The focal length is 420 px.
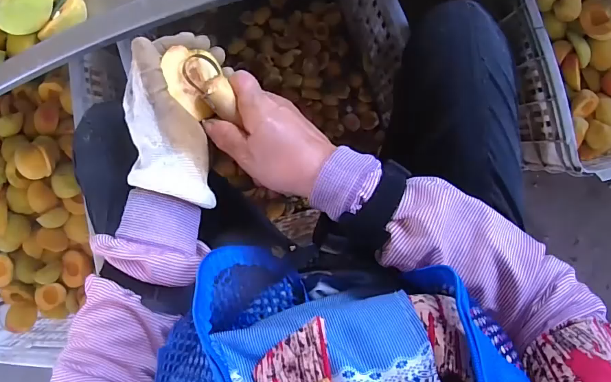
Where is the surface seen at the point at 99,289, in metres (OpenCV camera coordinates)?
(-0.151, 0.073, 0.280)

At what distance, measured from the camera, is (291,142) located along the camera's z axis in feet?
0.96

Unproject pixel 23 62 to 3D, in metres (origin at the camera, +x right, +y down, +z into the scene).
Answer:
(-0.257, -0.130, 0.321)

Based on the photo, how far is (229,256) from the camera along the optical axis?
319 millimetres

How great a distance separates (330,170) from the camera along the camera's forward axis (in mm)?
286

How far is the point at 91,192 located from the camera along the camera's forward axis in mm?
337

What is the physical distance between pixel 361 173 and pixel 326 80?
0.50 metres

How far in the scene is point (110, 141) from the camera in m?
0.32

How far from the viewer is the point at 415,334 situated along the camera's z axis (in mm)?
207

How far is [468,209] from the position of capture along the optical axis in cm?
28.2

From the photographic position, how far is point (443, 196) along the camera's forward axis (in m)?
0.29

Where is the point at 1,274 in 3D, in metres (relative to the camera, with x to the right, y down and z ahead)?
(-0.571, 0.152, 0.638)

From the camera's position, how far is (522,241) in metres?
0.28
